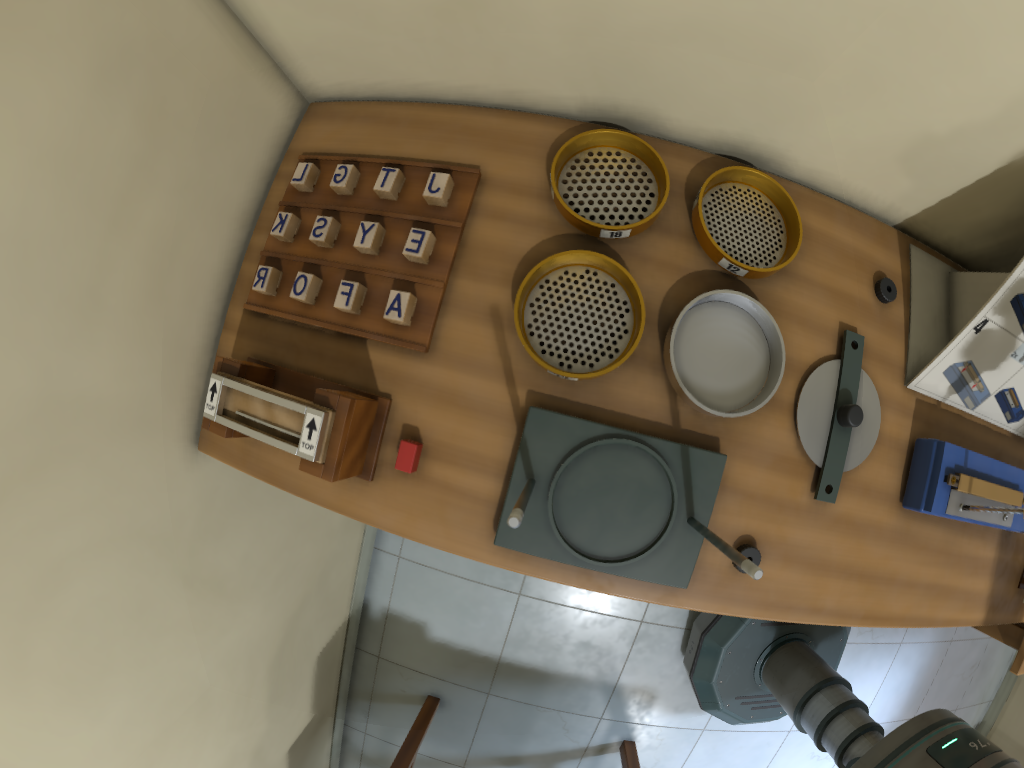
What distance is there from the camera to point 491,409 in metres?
0.441

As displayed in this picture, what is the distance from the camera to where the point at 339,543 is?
3.352ft

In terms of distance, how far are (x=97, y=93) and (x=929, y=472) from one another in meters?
0.923

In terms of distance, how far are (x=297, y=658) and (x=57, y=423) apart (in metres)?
0.870

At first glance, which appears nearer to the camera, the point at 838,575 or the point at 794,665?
the point at 838,575

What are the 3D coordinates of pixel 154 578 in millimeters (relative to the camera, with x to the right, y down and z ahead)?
(-475, 259, 419)

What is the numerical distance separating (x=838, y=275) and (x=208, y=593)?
3.208 ft

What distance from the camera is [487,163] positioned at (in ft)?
1.515

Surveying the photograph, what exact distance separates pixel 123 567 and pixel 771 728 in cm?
185.3

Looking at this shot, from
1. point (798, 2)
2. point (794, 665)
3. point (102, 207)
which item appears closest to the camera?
point (798, 2)

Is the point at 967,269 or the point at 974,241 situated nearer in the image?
the point at 974,241

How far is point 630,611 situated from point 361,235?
1.209 metres

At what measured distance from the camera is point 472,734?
46.31 inches

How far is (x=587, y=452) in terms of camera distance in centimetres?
40.8

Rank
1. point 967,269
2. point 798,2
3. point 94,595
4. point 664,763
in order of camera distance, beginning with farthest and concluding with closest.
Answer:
point 664,763 > point 967,269 > point 94,595 > point 798,2

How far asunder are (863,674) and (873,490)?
144.5cm

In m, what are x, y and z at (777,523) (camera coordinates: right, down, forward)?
(0.281, 0.148, 0.400)

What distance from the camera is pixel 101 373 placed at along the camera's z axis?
12.58 inches

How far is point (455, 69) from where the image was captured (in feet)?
1.351

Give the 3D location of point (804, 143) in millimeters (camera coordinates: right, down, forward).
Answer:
(313, -257, 357)

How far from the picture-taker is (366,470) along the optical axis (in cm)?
44.2

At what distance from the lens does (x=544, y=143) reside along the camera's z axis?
45.7cm

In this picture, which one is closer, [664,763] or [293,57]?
[293,57]
